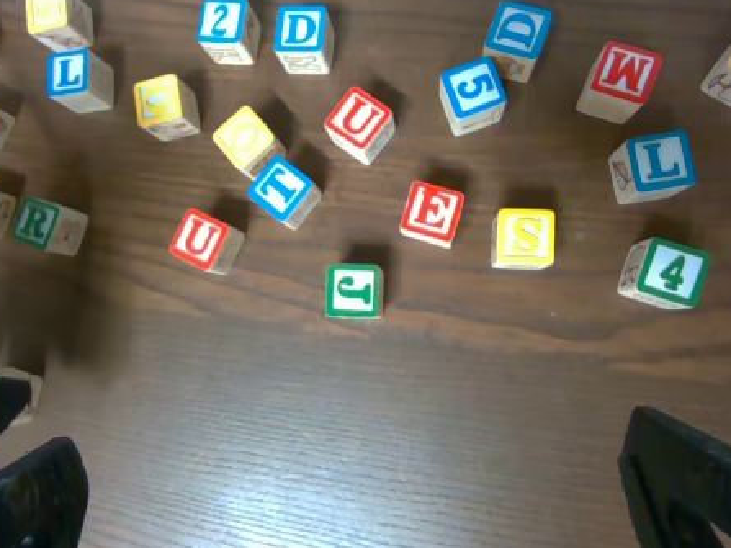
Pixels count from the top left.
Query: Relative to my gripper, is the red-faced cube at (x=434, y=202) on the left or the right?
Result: right
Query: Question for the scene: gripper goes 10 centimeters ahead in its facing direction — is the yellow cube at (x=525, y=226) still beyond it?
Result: yes
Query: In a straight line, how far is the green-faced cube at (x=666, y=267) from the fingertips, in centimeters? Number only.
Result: 25.1
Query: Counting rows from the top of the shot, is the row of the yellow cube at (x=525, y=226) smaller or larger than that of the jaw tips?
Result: smaller
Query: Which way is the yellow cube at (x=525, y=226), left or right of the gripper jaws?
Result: right
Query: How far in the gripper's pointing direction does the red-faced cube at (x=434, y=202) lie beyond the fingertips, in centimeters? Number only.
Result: 21.7
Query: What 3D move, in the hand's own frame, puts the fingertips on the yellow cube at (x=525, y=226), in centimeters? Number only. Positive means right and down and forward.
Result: 10.2, 2.5, 20.2
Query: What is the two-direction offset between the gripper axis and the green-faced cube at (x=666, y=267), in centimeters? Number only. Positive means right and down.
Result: 17.0, 3.9
